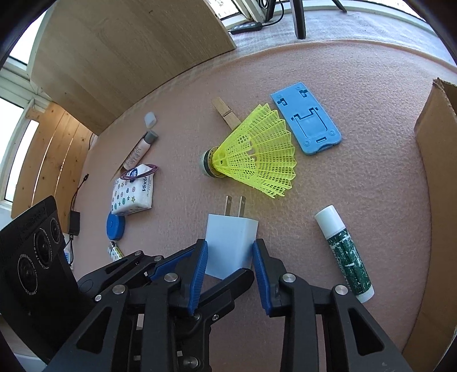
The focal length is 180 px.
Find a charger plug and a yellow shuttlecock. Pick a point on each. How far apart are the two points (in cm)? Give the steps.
Charger plug: pixel (230, 237), depth ≈ 11.8 cm
Yellow shuttlecock: pixel (267, 151), depth ≈ 13.7 cm
Gap across the image ≈ 7.0 cm
Depth gap = 13.7 - 11.8 = 1.9 cm
Distance = √(gap across the image² + depth gap²) = √(7.0² + 1.9²) = 7.3 cm
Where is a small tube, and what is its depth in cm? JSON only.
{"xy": [332, 226], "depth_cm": 9.5}
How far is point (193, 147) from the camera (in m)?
0.190
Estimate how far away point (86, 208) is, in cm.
35.6
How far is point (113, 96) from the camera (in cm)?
31.6
